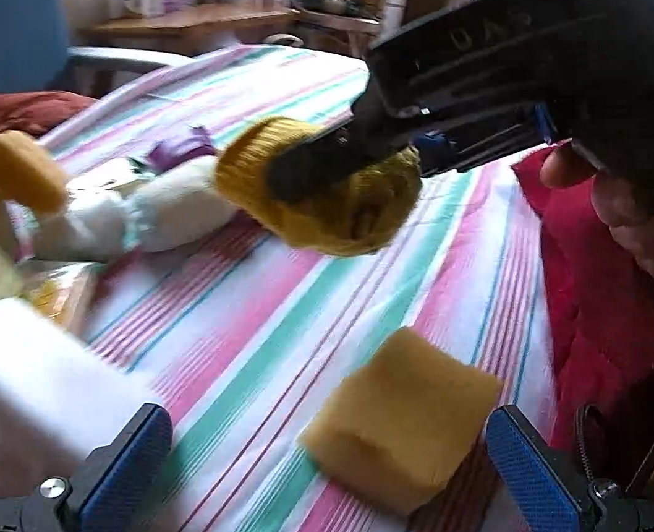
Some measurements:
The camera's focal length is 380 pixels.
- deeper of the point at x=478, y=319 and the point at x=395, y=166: The point at x=478, y=319
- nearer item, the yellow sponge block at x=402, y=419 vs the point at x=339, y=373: The yellow sponge block at x=402, y=419
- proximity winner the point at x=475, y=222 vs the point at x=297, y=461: The point at x=297, y=461
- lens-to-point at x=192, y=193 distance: 232 mm
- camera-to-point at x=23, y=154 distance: 179 mm
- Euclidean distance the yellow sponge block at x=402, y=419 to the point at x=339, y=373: 59 mm
